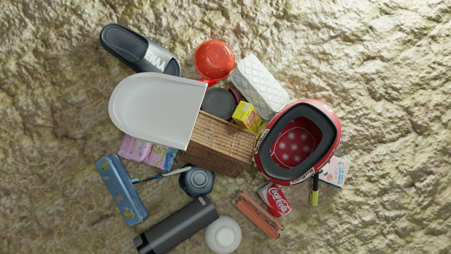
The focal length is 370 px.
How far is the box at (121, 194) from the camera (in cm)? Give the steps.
Opposite edges: (104, 156), (139, 222)
Real span ≈ 21.0 cm
Span in the image = √((139 - 104)² + (222 - 156)²) = 75 px
Depth = focal length × real span / span in the image = 370 × 21.0 / 75 = 103.6 cm
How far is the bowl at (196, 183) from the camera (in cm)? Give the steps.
Opposite edges: (179, 177), (213, 188)
Real span ≈ 10.4 cm
Span in the image = √((213 - 179)² + (188 - 177)²) = 36 px
Depth = focal length × real span / span in the image = 370 × 10.4 / 36 = 106.9 cm
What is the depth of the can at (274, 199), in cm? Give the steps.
Opposite edges: (263, 184), (286, 215)
Real span ≈ 11.6 cm
Span in the image = √((286 - 263)² + (215 - 184)²) = 39 px
Depth = focal length × real span / span in the image = 370 × 11.6 / 39 = 110.1 cm
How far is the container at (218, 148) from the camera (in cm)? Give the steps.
Opposite edges: (191, 134), (252, 159)
Real span ≈ 18.8 cm
Span in the image = √((252 - 191)² + (159 - 134)²) = 66 px
Depth = focal length × real span / span in the image = 370 × 18.8 / 66 = 105.4 cm
